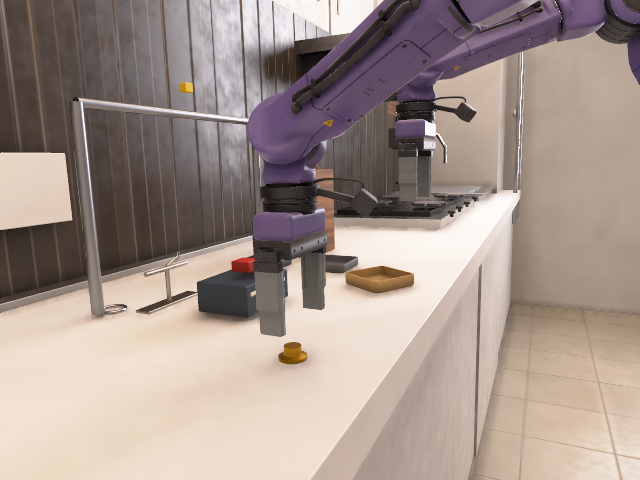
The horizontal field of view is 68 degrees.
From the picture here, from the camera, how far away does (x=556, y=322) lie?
131.12 inches

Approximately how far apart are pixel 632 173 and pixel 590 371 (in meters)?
1.56

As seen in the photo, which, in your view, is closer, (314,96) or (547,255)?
(314,96)

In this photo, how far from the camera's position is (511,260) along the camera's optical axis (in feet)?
11.50

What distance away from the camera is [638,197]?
332.2 centimetres

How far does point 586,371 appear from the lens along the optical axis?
2567 millimetres

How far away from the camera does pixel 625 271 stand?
3.42 meters

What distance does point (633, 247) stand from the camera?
3381 mm

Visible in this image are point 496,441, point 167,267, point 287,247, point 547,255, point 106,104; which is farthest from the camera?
point 547,255

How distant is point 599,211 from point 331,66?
3.59 meters

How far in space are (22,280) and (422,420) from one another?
801 mm

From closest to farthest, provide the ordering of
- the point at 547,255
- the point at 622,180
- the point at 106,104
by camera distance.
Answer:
the point at 106,104, the point at 622,180, the point at 547,255

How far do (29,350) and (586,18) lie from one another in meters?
0.94

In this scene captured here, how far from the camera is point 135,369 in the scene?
0.57 metres

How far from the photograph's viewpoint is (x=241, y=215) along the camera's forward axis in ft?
5.01

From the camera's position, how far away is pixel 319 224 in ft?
1.88

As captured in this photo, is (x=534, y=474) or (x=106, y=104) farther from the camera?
(x=534, y=474)

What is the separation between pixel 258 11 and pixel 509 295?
273.2 cm

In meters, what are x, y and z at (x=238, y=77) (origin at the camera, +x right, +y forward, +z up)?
(-0.252, 1.479, 0.503)

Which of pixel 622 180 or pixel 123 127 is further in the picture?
pixel 622 180

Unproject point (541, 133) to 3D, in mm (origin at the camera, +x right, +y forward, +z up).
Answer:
(1629, 3512, 783)

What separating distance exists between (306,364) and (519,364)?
2448 mm

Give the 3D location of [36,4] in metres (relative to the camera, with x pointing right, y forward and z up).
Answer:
(-0.529, 0.891, 0.439)
